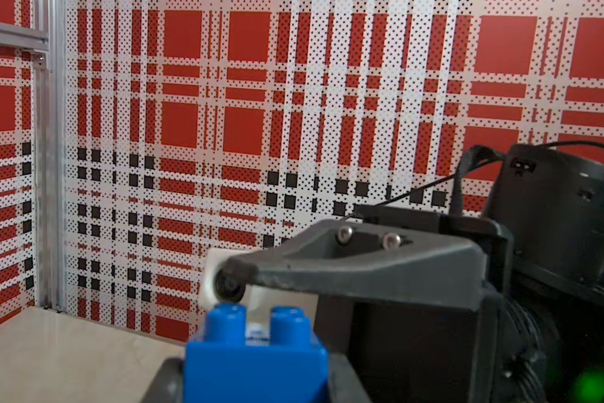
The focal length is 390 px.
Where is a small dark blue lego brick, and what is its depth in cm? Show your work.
Position in the image: (253, 383)
Edge pixels: (184, 374), (326, 382)
Size in the image = √((326 - 184)² + (382 - 374)²) = 142 px
Physical size ≈ 3.0 cm
Distance from the camera = focal length · physical size / size in the image = 390 · 3.0 / 142 = 8.2 cm
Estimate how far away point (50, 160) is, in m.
0.721
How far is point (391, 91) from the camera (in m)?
0.568
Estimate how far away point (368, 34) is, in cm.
56.7
